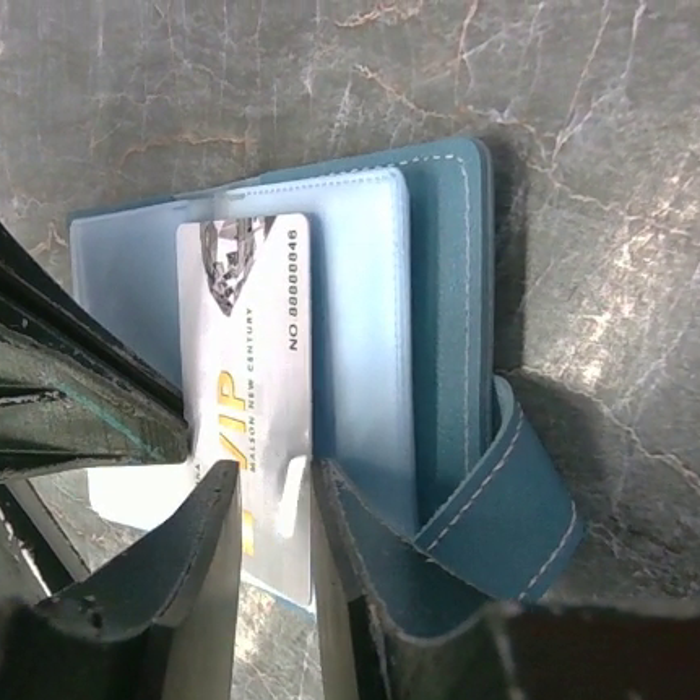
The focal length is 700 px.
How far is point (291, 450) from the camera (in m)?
0.15
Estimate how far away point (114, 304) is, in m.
0.21
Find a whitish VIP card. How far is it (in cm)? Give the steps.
Pixel: (242, 255)
Opposite edges: (243, 220), (248, 574)
Size in the image = sqrt((248 - 243)**2 + (574 - 220)**2) = 354 px
True size ~ 8.4 cm
Depth = focal length * true size / size in the image = 700 * 8.4 / 354 = 16.6 cm
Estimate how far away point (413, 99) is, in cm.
13.6
